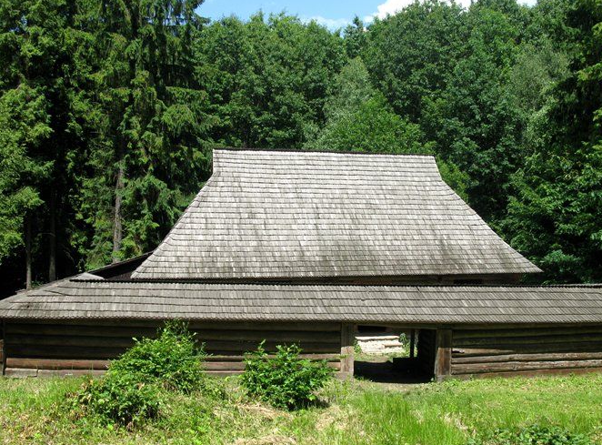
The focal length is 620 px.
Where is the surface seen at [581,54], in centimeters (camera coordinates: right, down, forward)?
(1095, -657, 2369)

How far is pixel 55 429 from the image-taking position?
874cm

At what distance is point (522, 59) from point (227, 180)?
2479 cm

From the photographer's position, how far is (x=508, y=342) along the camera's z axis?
14706 millimetres

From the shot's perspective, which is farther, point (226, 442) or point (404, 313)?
point (404, 313)

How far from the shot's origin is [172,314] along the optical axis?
1382 centimetres

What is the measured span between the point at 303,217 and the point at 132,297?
7298 millimetres

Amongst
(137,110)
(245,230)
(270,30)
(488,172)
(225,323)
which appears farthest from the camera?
(270,30)

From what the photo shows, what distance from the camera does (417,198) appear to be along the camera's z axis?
70.3 feet

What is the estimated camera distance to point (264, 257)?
18.6 metres

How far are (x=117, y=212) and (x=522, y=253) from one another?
56.9 ft

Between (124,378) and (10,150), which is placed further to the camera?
(10,150)

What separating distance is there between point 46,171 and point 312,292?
56.5ft

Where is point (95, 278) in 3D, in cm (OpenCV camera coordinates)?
(-534, 144, 1612)

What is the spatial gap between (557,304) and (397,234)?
6180mm

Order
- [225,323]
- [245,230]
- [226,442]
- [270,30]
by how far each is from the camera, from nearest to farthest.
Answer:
[226,442] < [225,323] < [245,230] < [270,30]

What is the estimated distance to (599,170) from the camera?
19.9m

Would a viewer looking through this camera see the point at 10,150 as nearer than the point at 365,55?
Yes

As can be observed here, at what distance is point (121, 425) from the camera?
927cm

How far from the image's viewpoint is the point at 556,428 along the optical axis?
337 inches

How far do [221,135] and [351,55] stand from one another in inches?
760

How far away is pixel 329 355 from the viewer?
14.2 metres

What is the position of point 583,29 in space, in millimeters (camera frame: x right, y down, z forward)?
(11402, -7786, 24504)
